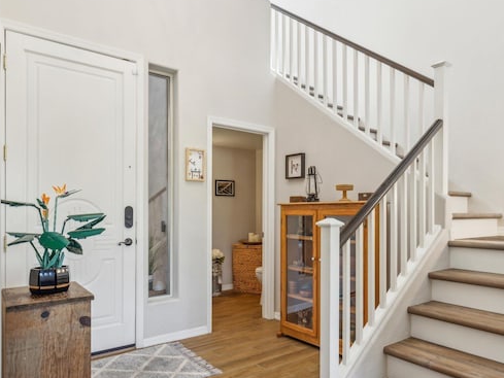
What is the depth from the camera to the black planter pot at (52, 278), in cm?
160.7
